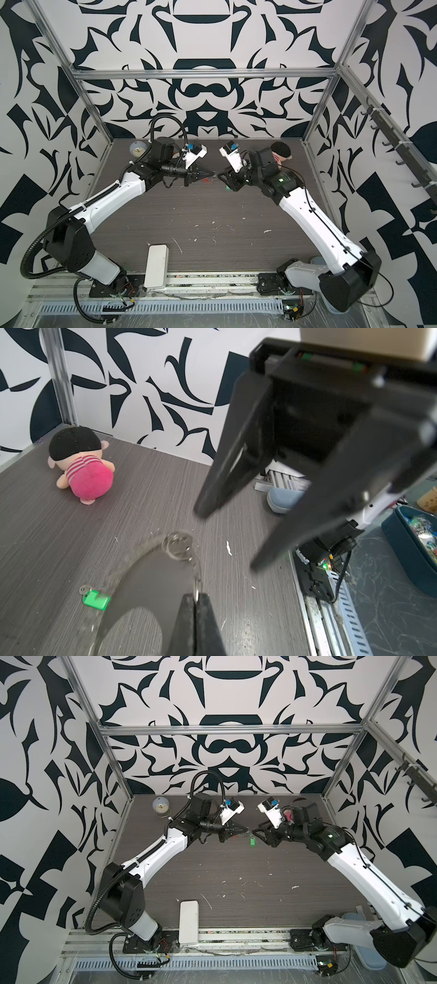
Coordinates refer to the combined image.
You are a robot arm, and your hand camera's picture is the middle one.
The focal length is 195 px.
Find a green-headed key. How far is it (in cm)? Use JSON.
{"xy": [95, 599], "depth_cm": 32.3}
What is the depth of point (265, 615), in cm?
37.3
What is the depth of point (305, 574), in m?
0.441
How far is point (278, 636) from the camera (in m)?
0.354
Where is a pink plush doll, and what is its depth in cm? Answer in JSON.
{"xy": [86, 473], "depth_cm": 42.4}
